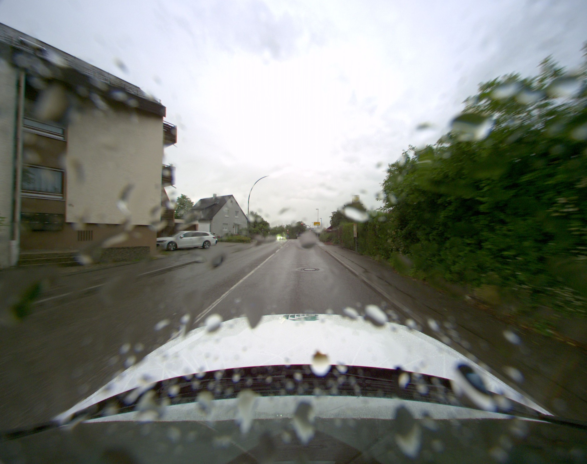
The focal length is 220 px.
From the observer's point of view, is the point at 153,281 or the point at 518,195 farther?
the point at 153,281

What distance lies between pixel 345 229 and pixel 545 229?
13922mm

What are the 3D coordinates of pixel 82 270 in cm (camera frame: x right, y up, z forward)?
(-781, -141, 799)

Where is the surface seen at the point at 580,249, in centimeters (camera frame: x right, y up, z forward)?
(356, -24, 277)

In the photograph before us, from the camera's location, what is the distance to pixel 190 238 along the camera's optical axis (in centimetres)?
1727

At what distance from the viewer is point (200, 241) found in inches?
706

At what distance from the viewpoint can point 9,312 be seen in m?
4.25

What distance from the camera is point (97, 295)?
19.0 ft

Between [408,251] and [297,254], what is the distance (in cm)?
831

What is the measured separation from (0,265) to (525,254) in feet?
38.7

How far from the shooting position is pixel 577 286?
9.16ft

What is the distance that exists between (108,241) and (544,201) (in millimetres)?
15606

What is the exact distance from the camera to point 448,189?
4773 millimetres

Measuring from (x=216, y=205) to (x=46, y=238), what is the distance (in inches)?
1328

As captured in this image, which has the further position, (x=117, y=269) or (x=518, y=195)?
(x=117, y=269)

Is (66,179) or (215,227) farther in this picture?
(215,227)

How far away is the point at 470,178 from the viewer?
14.3ft

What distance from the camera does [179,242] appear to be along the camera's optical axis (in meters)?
16.5

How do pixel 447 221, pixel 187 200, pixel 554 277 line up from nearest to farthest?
1. pixel 554 277
2. pixel 447 221
3. pixel 187 200

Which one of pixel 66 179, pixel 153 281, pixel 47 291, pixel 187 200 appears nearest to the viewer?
pixel 47 291

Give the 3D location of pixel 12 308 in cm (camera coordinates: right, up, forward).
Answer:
(-573, -154, 442)

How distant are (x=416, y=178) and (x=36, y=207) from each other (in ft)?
48.0

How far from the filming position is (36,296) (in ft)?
17.0
